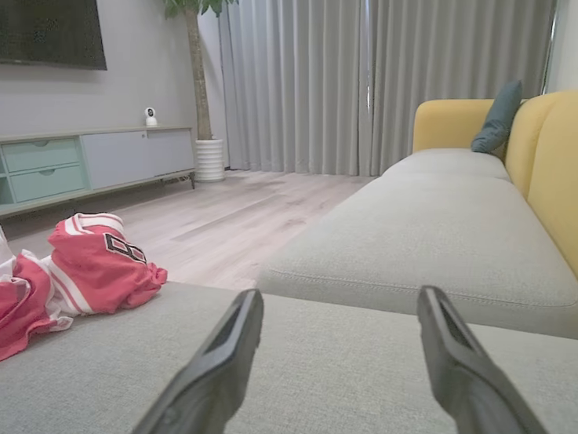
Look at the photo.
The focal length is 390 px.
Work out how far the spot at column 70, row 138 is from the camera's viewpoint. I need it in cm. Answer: 238.8 cm, roughly.
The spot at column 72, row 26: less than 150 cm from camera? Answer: Nope
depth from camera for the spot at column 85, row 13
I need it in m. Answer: Somewhere near 2.768 m.
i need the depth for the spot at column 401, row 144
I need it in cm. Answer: Its depth is about 371.0 cm.
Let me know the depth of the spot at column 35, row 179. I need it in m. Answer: The camera is 2.225 m from the spot at column 35, row 179.
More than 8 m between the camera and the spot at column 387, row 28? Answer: Nope
